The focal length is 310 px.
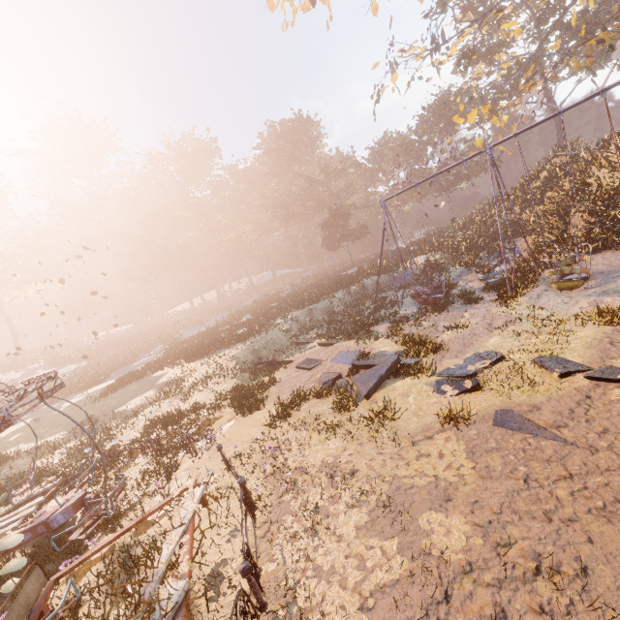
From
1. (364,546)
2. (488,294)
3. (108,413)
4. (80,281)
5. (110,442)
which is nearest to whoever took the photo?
(364,546)

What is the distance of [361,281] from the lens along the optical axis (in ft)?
90.2

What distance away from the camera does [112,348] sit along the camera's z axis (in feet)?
139

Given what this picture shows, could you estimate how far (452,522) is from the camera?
4.45 metres

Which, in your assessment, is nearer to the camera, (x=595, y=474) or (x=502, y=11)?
(x=595, y=474)

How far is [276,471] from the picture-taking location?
7.19 metres

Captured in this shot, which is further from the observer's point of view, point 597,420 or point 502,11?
point 502,11

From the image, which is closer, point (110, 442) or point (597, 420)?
point (597, 420)

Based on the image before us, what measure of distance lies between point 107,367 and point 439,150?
37143mm

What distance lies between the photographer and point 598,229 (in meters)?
14.3

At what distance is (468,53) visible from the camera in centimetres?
2208

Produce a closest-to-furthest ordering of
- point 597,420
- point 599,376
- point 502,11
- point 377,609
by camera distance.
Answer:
point 377,609
point 597,420
point 599,376
point 502,11

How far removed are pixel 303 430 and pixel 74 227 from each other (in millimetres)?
63474

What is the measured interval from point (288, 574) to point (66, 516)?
6.73 m

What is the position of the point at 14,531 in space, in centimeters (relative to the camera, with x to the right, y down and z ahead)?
(-701, 525, 735)

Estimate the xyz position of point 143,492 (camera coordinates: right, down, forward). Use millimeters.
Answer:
(-4472, 4915, 8344)

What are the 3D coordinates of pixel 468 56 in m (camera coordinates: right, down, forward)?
(11.24, -17.98, 22.00)

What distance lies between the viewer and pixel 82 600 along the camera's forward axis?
225 inches

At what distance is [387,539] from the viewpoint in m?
4.61

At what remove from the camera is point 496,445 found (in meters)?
5.95

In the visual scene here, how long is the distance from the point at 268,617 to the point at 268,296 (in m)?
44.2

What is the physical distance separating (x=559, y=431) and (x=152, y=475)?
1034 centimetres

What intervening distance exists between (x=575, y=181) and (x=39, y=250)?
201ft
